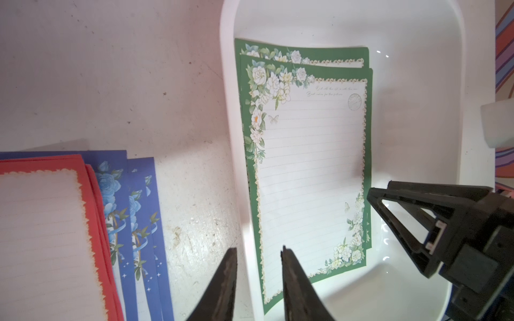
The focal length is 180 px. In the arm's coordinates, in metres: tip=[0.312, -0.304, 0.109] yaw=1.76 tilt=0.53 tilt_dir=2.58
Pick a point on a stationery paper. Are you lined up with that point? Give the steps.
Stationery paper: at (306, 106)
Spot straight below the gripper: (244, 235)
Gap right in the image ≈ 0.093 m
Gap up in the image ≈ 0.094 m
Image right, in the arm's axes = (cos(yaw), sin(yaw)) = (cos(1.76), sin(1.76)) = (-0.188, 0.982)
Image up, in the arm's axes = (-sin(yaw), cos(yaw)) = (-0.982, -0.188)
Move = gap right × image right + gap up × image up = 0.093 × (-0.188, 0.982) + 0.094 × (-0.982, -0.188) = (-0.110, 0.074) m
New position = tip + move = (0.312, -0.304) + (-0.110, 0.074) = (0.202, -0.230) m
Length of the move = √((-0.110)² + 0.074²) = 0.133 m
Lined up (within 0.02 m)? 0.133 ≥ 0.02, so no
